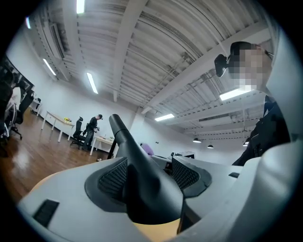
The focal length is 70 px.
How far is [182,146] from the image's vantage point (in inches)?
194.36

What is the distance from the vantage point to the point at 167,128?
454.9 centimetres

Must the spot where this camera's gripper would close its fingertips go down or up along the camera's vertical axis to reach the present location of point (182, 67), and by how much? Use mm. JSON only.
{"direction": "up", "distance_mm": 1303}

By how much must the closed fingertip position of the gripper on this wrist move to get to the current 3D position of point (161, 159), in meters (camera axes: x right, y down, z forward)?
(0.029, 0.092, 0.126)

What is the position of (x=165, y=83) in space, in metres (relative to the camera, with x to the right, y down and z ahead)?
(0.469, -1.098, 2.065)

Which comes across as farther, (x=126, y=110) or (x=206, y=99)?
(x=126, y=110)

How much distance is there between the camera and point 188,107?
277.7cm

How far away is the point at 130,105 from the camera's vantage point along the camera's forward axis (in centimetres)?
371.6

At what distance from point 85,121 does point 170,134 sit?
478.1 centimetres

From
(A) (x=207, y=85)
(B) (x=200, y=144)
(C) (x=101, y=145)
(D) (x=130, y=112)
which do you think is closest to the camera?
(A) (x=207, y=85)

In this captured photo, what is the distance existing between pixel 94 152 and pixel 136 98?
2.942 meters

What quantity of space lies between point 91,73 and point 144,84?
2.282 m

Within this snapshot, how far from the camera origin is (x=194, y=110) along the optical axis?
8.993 ft

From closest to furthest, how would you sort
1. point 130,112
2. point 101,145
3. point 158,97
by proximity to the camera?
point 158,97 < point 101,145 < point 130,112

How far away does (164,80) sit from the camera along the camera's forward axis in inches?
76.75

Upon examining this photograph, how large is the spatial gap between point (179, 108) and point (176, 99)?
63.7 cm

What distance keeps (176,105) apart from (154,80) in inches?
54.35

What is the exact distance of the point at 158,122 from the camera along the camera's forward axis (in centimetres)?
427.9

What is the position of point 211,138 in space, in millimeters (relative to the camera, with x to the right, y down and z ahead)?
(3926, 1274, 3746)

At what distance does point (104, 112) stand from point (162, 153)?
12.917 ft

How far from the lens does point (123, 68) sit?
185.1cm

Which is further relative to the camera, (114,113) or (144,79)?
(114,113)

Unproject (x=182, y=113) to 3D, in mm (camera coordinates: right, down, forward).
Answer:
(1533, -267, 3292)

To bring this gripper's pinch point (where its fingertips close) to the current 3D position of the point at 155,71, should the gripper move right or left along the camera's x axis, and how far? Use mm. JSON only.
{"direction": "right", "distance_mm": 135}

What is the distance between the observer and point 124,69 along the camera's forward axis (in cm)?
187.9

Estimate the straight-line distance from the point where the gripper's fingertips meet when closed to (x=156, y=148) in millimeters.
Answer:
4232

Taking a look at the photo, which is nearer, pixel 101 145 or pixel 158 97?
pixel 158 97
